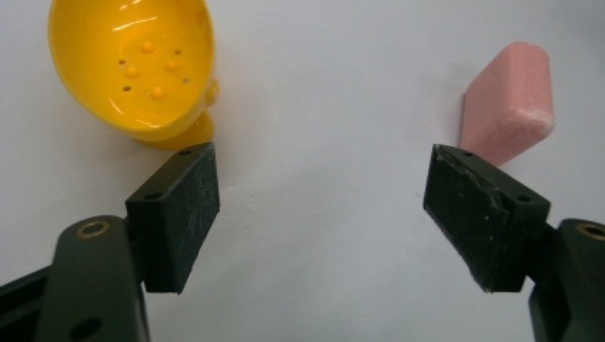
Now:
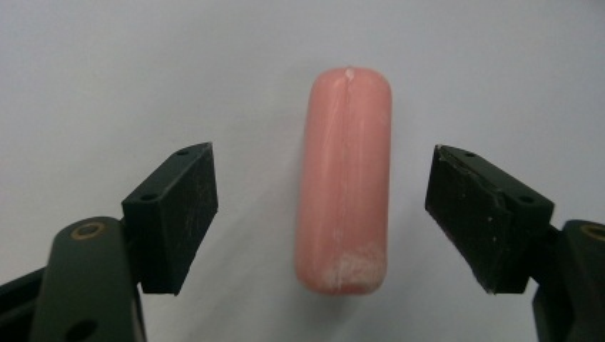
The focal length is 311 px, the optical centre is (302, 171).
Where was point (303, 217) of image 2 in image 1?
[512, 94]
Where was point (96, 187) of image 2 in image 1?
[339, 79]
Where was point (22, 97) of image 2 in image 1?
[300, 24]
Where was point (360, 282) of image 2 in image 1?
[550, 124]
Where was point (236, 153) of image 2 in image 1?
[424, 92]
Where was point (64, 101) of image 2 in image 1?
[324, 34]
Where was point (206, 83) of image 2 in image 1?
[407, 53]
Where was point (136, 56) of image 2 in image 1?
[367, 28]
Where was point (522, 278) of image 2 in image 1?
on the gripper
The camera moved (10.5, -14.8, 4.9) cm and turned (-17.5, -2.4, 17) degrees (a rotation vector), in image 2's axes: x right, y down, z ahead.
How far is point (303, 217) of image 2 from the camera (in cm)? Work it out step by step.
Match in image 1: (512, 94)
Lens distortion: small
With the camera's turn undone = (512, 94) rotated by (17.5, 2.4, -17) degrees = (517, -100)
Disparity in y = -100 - 217 = -317 px
Pixels from centre = -100 - 171 = -271 px
Depth = (focal length * move down - pixels from centre * move ahead) / disparity = (311 * (-14.8) - (-271) * 4.9) / (-317) = (-4602.8 - (-1327.9)) / (-317) = -3274.9 / (-317) = 10.3 cm
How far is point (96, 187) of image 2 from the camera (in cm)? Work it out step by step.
Match in image 1: (339, 79)
Lens distortion: small
With the camera's turn undone = (339, 79) rotated by (17.5, 2.4, -17) degrees = (310, -49)
Disparity in y = -49 - 187 = -236 px
Pixels from centre = -49 - 171 = -220 px
Depth = (focal length * move down - pixels from centre * move ahead) / disparity = (311 * (-14.8) - (-220) * 4.9) / (-236) = (-4602.8 - (-1078)) / (-236) = -3524.8 / (-236) = 14.9 cm
